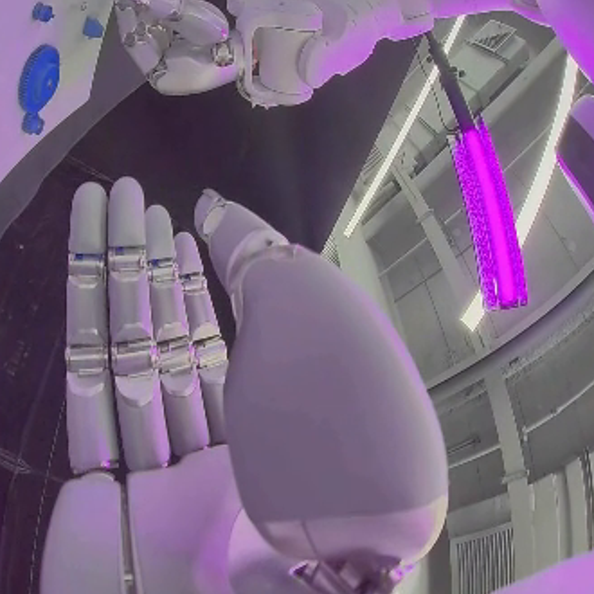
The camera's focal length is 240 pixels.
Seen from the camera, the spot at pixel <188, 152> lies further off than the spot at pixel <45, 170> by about 72 centimetres.
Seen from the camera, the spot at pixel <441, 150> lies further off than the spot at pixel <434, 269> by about 40 centimetres.
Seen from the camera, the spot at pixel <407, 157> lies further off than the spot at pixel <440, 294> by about 76 centimetres.
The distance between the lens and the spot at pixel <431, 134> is 310 centimetres.
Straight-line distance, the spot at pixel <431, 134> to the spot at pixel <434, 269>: 181 centimetres.
